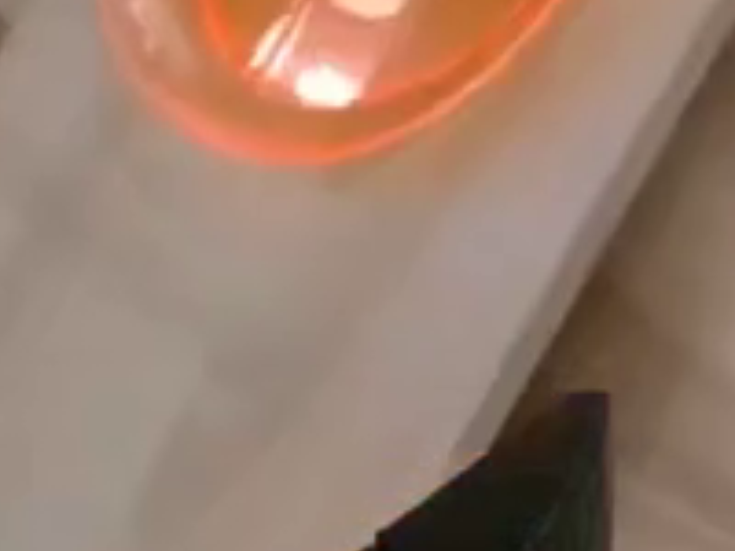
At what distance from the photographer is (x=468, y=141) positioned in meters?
0.268

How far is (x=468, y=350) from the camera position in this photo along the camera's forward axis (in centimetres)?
25.8

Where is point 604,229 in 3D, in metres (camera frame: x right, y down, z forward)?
(0.050, -0.010, 0.251)

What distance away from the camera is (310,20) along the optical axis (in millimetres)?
302

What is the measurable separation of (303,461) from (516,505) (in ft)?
0.668

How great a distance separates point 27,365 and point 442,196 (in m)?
0.131

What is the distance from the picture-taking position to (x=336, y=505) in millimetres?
273

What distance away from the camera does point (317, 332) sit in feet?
0.934

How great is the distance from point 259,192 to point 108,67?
69 mm

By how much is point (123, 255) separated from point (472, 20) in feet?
0.371

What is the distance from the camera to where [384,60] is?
28.6 cm

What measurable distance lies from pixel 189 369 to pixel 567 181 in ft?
0.356

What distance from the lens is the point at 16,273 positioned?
0.352 metres

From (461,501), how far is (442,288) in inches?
7.23

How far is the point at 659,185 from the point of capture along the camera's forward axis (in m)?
0.288

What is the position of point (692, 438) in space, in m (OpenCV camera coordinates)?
(0.075, 0.038, 0.272)

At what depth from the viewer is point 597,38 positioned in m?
0.252

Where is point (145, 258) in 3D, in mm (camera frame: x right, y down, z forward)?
(-52, -4, 323)
